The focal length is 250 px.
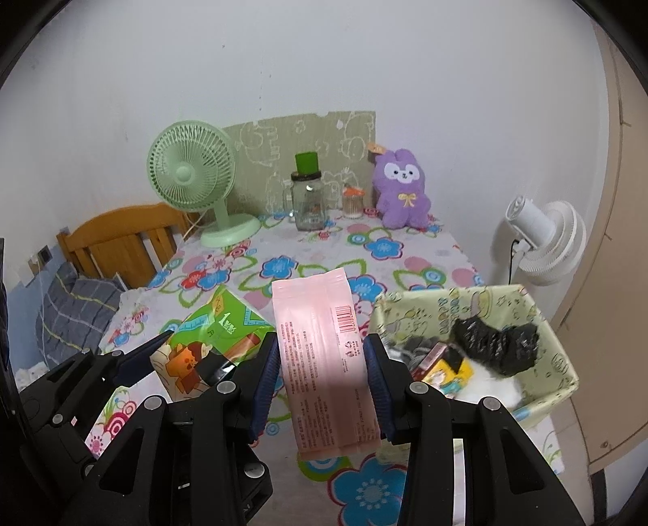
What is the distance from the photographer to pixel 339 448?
0.096 m

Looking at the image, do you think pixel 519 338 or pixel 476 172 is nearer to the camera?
pixel 519 338

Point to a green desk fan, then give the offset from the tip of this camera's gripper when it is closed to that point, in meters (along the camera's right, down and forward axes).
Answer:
(194, 178), offset (-0.264, -0.240, 0.309)

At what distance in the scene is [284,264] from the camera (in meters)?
0.493

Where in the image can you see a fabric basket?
(544,325)

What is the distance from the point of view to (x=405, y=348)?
0.271 m

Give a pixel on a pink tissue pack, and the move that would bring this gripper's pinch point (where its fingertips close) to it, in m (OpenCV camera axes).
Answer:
(324,356), offset (0.000, -0.001, -0.021)

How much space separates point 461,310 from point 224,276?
42.8cm

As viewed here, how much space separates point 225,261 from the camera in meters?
0.526

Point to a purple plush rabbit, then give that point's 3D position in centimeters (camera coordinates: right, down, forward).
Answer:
[402,188], at (19.1, -21.1, 54.4)

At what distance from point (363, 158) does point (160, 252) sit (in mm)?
767

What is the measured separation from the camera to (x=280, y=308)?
0.119m

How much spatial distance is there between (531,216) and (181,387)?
31.08 inches

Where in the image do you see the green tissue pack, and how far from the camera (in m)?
(214,335), 0.127 m

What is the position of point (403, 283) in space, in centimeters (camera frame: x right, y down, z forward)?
(14.0, 1.0, 41.4)

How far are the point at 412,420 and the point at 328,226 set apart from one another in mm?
575

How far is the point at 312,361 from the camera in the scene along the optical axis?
10.8 cm

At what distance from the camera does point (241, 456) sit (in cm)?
6.6

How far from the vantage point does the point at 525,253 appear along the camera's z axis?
1.888ft

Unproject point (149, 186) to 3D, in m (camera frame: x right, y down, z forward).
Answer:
(-0.586, -0.308, 0.658)

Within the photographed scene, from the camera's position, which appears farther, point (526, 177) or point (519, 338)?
point (526, 177)

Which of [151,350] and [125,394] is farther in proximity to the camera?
[125,394]

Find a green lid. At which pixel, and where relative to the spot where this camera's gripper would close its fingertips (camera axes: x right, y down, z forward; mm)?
(307, 163), offset (-33, -288, 383)
